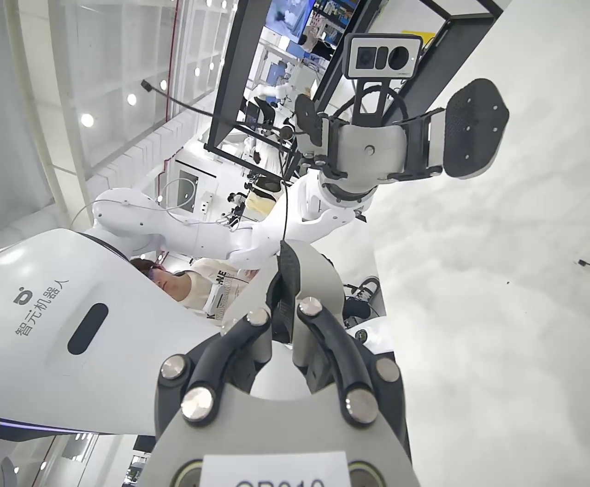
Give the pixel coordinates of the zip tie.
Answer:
(179,101)

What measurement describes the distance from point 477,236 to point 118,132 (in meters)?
4.953

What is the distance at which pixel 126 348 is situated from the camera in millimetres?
316

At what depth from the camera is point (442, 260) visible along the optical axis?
27.6cm

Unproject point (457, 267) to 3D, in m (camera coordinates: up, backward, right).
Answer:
(-0.035, -0.253, 0.207)

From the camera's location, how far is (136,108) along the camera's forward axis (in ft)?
12.532

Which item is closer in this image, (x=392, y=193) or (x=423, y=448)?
(x=423, y=448)

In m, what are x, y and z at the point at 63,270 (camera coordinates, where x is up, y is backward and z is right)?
(-0.044, -0.296, -0.305)

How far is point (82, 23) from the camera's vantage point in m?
2.295

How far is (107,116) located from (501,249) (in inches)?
185.86

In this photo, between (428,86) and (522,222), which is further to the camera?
(428,86)

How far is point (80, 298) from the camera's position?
0.945ft

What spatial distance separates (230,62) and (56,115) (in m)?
3.207

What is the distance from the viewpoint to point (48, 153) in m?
2.663

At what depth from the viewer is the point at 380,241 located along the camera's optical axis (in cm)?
41.3

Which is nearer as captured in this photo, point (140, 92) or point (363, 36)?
point (363, 36)

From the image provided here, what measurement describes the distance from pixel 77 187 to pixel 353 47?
4.051 m

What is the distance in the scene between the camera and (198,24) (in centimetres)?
379.2
